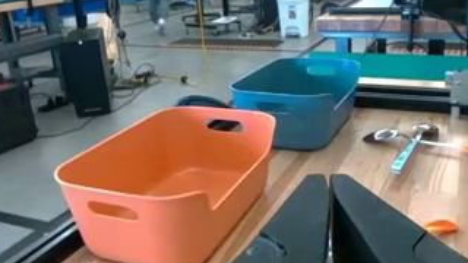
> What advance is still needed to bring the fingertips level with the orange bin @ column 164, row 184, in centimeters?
approx. 37.5 cm
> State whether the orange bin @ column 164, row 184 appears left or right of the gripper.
left
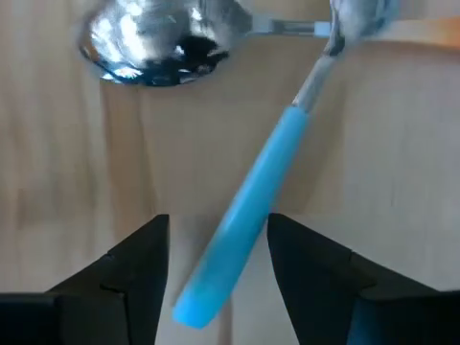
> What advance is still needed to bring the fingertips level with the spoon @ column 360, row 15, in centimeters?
approx. 2.4 cm
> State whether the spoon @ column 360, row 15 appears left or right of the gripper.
right
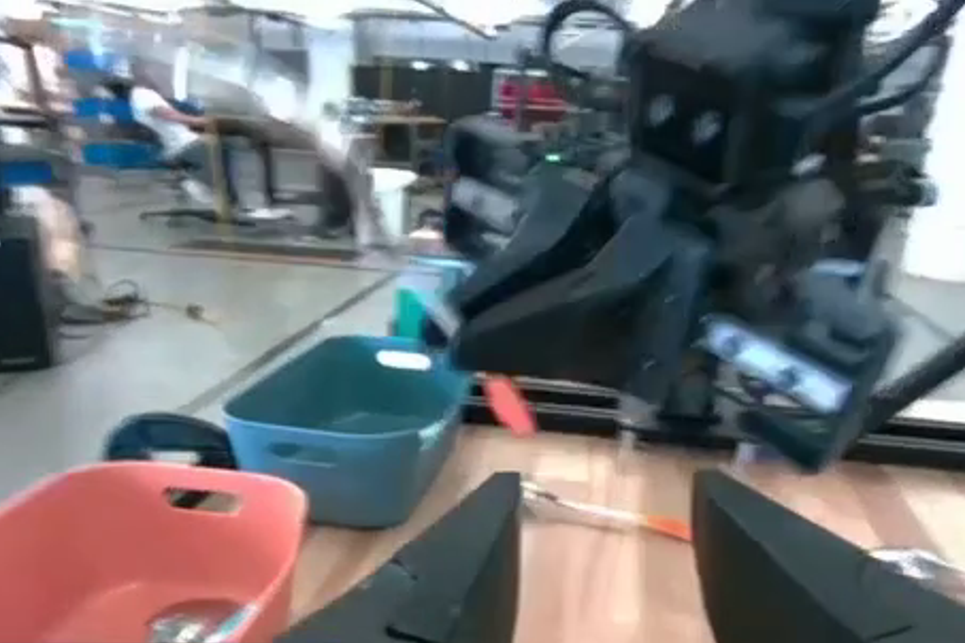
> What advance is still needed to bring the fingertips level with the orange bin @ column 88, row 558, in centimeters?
approx. 23.3 cm
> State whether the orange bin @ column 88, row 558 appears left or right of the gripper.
left
